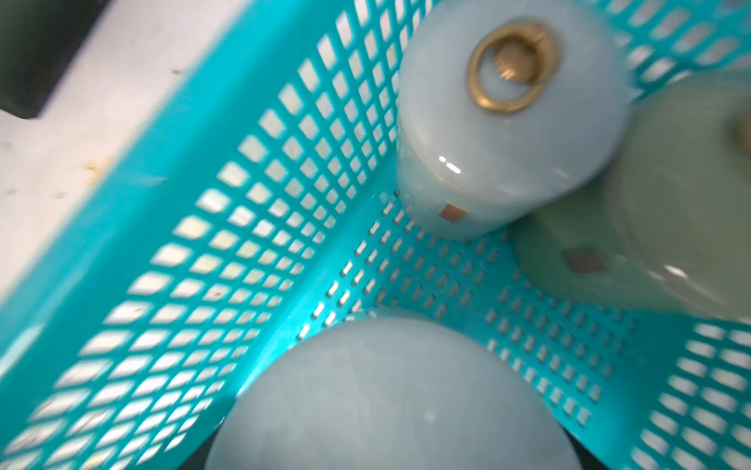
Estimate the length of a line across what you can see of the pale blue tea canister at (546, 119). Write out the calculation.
True span ≈ 7.0 cm
Edge pixels: (399, 119), (627, 119)
Span in pixels = 627 - 399 = 228 px
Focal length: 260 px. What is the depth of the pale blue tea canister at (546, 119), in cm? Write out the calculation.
Distance = focal length × true span / span in pixels = 260 × 7.0 / 228 = 8.0 cm
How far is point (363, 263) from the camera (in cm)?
16.8
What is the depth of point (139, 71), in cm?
19.9
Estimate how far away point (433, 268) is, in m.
0.17
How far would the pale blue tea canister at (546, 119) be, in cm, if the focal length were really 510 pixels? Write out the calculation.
Distance = focal length × true span / span in pixels = 510 × 7.0 / 228 = 15.7 cm
